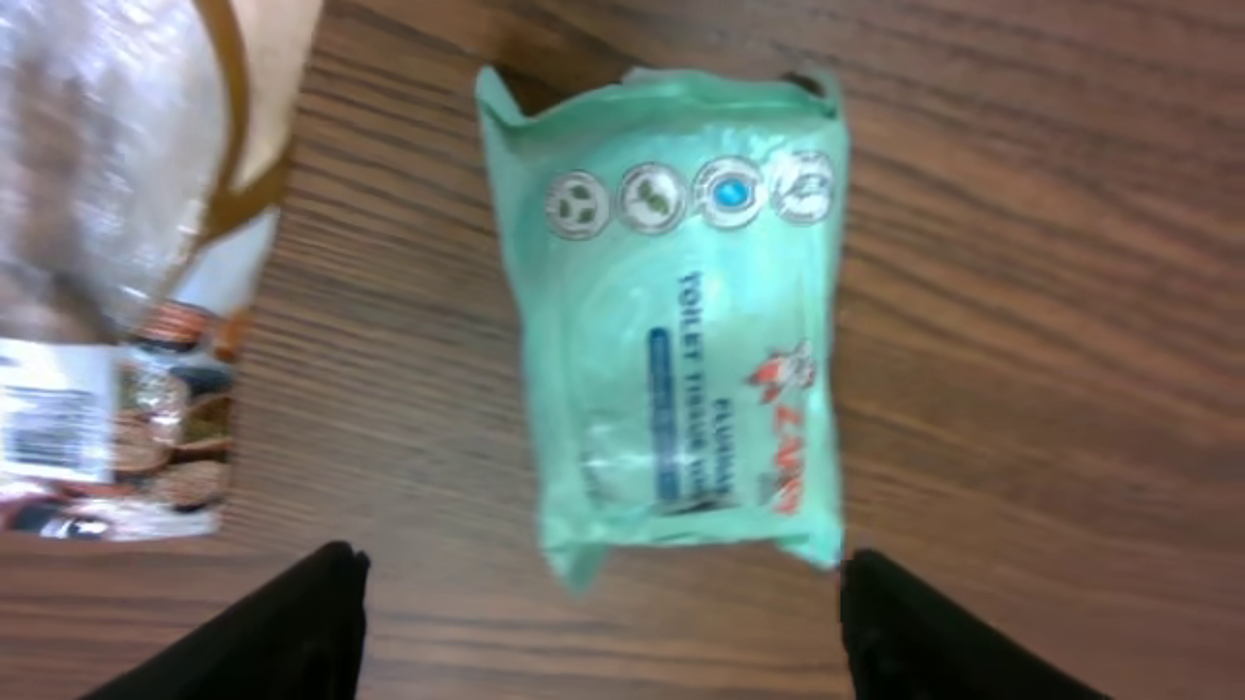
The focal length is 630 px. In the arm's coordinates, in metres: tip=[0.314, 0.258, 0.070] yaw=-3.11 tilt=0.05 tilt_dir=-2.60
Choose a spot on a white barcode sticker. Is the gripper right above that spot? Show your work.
White barcode sticker: pixel (47, 420)
Spot straight below the gripper: (604, 366)
Gap right in the picture ≈ -0.123 m
Gap up in the picture ≈ 0.000 m
Picture right, in the arm's axes = (cos(yaw), sin(yaw)) = (cos(-3.11), sin(-3.11)) = (-1.000, -0.032)
Picture up, in the arm's axes = (-sin(yaw), cos(yaw)) = (0.032, -1.000)
Move = gap right × picture right + gap up × picture up = -0.123 × (-1.000, -0.032) + 0.000 × (0.032, -1.000) = (0.123, 0.004) m
Target = tip + move = (0.314, 0.258) + (0.123, 0.004) = (0.437, 0.262) m
Length of the move = √(0.123² + 0.004²) = 0.123 m
Lined up (within 0.02 m)? 0.123 ≥ 0.02, so no
